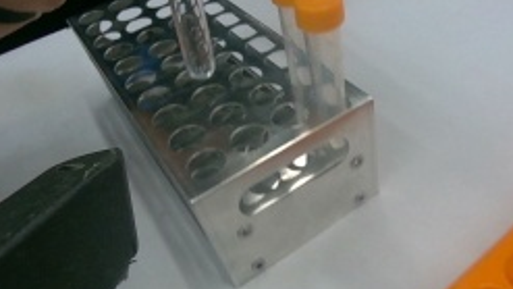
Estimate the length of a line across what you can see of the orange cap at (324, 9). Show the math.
Real size: about 2.0 cm
Edges: (295, 9), (343, 9)
Size in pixels = 343 - 295 = 48 px
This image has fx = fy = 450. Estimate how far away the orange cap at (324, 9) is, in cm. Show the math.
Distance from the camera = focal length * real size / size in pixels = 450 * 2.0 / 48 = 18.8 cm
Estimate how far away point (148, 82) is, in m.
0.262
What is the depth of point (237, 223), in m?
0.217
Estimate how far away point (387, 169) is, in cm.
28.9
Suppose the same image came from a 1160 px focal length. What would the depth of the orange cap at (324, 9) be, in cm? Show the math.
Distance from the camera = focal length * real size / size in pixels = 1160 * 2.0 / 48 = 48.3 cm
